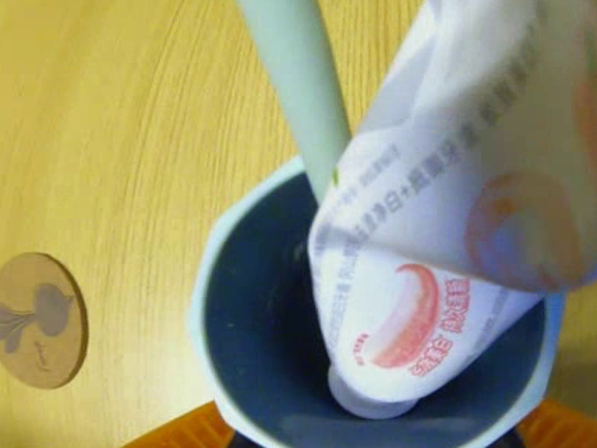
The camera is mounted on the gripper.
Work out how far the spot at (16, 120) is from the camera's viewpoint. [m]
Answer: 0.258 meters
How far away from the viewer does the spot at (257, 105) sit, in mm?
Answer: 218 millimeters
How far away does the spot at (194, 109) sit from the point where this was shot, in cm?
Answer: 22.6 centimeters
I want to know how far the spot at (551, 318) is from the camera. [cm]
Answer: 7.6 centimeters
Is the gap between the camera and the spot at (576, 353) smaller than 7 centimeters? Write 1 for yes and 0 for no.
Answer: 0
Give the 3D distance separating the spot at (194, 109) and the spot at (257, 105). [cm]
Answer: 3.5 centimeters
